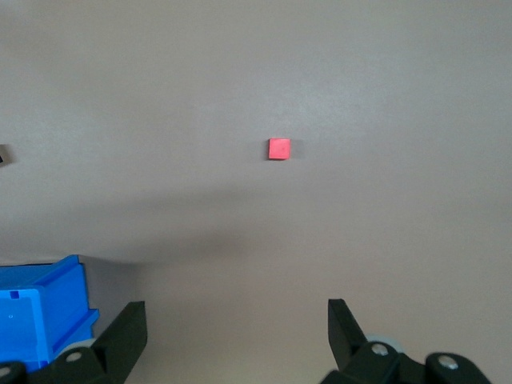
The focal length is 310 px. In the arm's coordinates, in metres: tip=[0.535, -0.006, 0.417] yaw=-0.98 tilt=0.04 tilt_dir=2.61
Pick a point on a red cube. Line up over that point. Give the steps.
Red cube: pixel (280, 147)
Going straight down, the gripper lands at: (257, 195)
Error right in the picture ≈ 0.042 m
Error up in the picture ≈ 0.088 m
Picture right, in the arm's axes = (cos(yaw), sin(yaw)) = (cos(-0.98), sin(-0.98)) = (0.557, -0.830)
Picture up, in the arm's axes = (-sin(yaw), cos(yaw)) = (0.830, 0.557)
Move = error right × picture right + error up × picture up = 0.042 × (0.557, -0.830) + 0.088 × (0.830, 0.557) = (0.096, 0.014) m
New position = tip + move = (0.535, -0.006) + (0.096, 0.014) = (0.631, 0.008) m
Length of the move = √(0.096² + 0.014²) = 0.097 m
Already lined up (within 0.02 m)? 0.097 ≥ 0.02, so no
